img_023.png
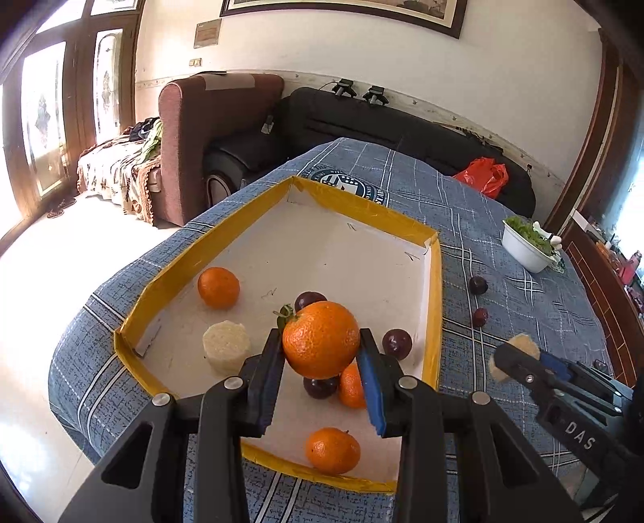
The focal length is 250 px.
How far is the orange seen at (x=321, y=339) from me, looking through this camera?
~9.6 centimetres.

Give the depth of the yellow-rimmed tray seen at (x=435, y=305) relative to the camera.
~22.4 centimetres.

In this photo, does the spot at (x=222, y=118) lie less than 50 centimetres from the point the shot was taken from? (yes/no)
No.

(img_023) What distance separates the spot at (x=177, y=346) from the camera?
~17.2 centimetres.

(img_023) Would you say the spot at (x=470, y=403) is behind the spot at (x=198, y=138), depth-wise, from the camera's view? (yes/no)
No.

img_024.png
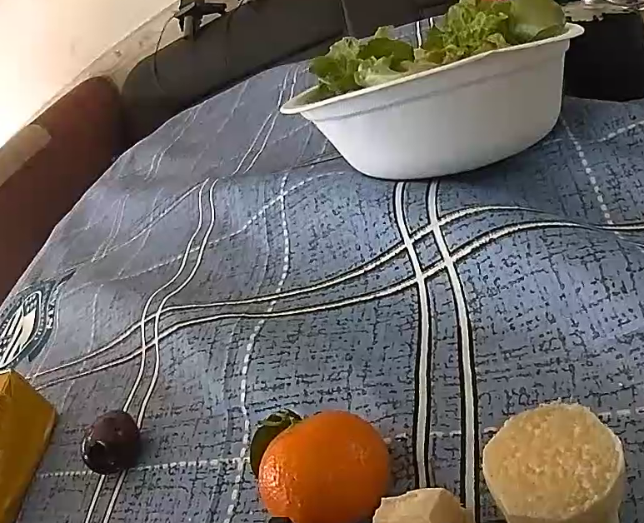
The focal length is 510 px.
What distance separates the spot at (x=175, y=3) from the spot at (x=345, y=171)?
~166.4 centimetres.

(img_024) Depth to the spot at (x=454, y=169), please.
~21.8 centimetres.

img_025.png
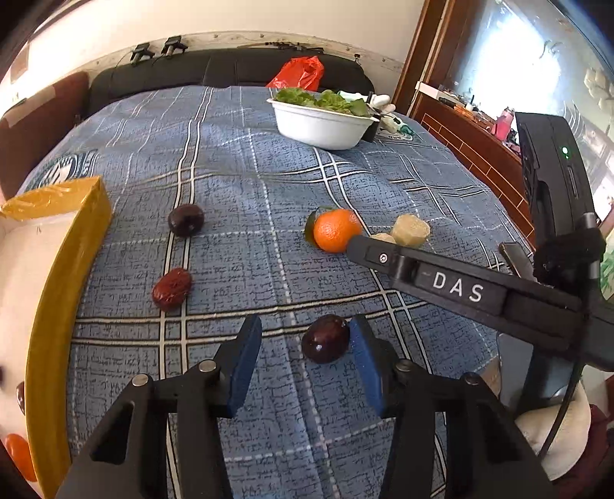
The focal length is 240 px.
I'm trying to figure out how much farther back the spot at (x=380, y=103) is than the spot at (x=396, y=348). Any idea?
~19.1 centimetres.

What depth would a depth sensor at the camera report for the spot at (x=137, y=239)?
~15.7 centimetres.

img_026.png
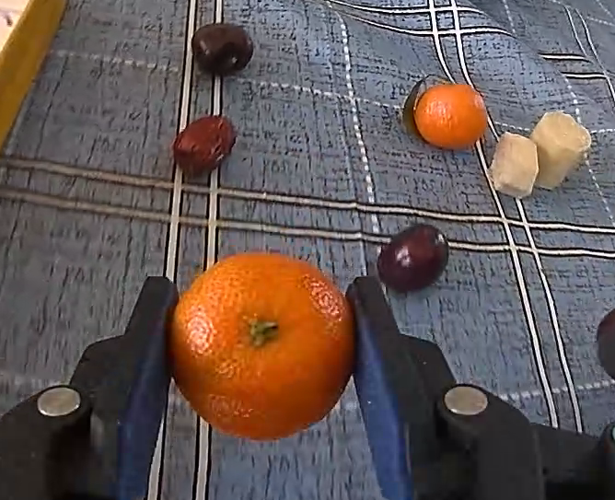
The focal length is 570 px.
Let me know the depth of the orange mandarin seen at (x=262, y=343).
~10.0 centimetres.

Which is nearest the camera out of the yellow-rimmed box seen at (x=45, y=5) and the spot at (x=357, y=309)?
The spot at (x=357, y=309).

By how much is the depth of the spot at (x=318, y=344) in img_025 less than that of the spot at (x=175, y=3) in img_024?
146.0 centimetres.

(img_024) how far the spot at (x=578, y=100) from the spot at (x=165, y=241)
~28.1 centimetres.

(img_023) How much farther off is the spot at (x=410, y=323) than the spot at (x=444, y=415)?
~18.1 centimetres.

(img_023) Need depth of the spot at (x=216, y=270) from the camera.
~19.8 centimetres.

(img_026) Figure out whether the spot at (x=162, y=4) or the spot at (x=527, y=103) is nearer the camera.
The spot at (x=162, y=4).

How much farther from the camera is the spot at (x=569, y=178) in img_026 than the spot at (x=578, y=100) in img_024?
6.5 centimetres.

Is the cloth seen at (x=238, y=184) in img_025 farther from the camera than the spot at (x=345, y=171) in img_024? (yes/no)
No.

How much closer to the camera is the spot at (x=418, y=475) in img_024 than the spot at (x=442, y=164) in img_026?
14.0 centimetres.

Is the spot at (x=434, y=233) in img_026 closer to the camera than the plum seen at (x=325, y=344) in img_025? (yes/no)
No.

